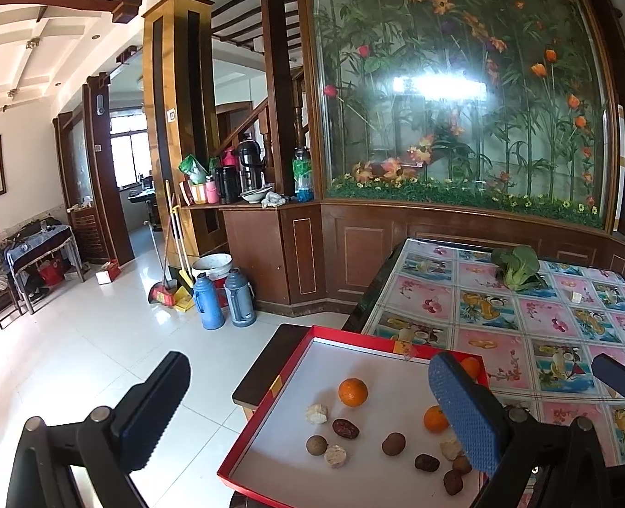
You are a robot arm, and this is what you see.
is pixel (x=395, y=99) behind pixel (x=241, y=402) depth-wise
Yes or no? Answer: Yes
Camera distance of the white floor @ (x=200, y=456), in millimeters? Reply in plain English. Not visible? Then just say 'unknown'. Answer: The white floor @ (x=200, y=456) lies at roughly 866 mm from the camera.
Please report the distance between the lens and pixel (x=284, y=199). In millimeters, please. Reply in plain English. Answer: From the lens, pixel (x=284, y=199) is about 1575 mm away.
